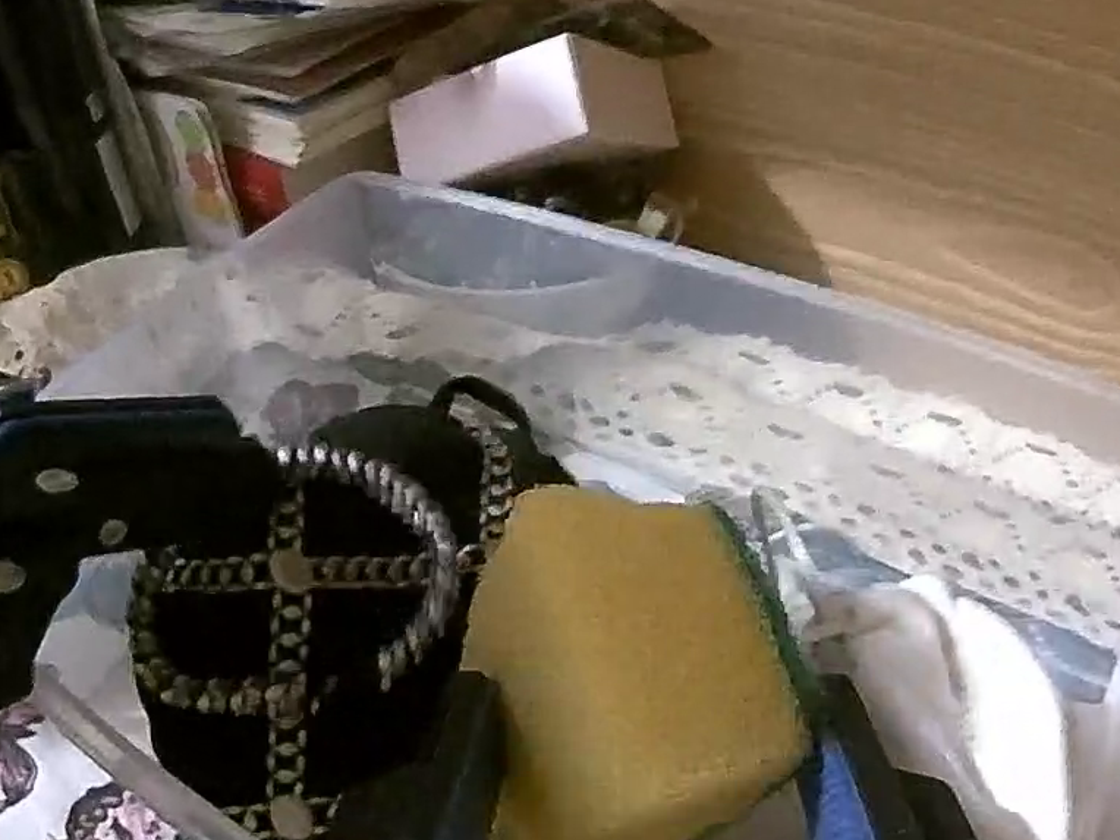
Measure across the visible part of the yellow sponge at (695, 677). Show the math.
Physical size ≈ 3.8 cm
Edge pixels: (500, 695), (807, 667)
Size in the image = √((807 - 500)² + (695 - 667)²) = 308 px
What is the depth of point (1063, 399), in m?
0.179
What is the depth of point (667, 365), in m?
0.268
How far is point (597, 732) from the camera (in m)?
0.099
